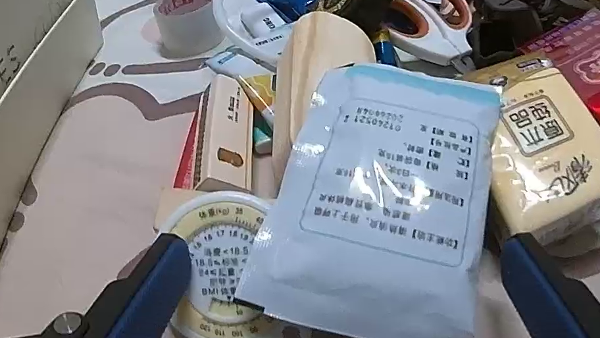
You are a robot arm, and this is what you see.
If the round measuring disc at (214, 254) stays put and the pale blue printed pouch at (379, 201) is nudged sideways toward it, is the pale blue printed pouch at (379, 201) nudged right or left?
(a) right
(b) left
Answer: (b)
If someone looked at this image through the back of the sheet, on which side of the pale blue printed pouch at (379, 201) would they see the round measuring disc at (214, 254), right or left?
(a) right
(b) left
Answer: (a)
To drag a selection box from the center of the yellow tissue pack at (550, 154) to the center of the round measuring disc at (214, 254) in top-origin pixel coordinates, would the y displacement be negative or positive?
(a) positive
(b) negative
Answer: (a)
